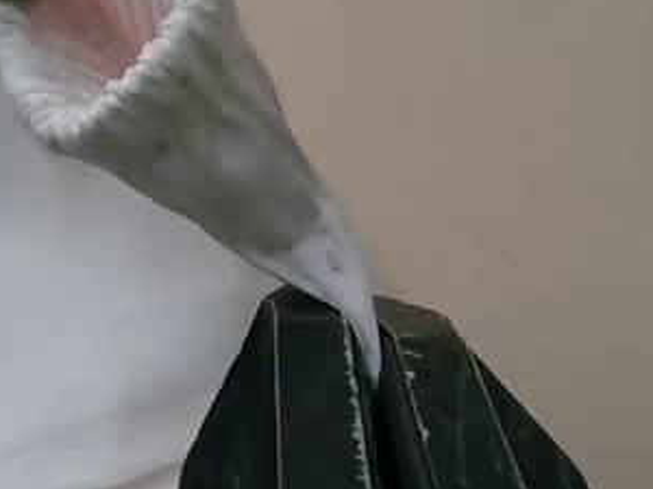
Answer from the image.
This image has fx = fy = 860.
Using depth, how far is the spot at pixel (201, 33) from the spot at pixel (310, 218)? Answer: 2 centimetres.
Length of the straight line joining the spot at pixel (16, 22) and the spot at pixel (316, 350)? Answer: 4 centimetres.
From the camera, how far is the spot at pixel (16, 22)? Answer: 7 centimetres.
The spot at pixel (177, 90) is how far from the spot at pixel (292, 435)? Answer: 3 centimetres.
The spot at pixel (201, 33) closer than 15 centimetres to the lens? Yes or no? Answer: Yes.
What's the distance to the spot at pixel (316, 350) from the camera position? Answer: 7 centimetres.
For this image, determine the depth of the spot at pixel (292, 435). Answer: 6 centimetres.
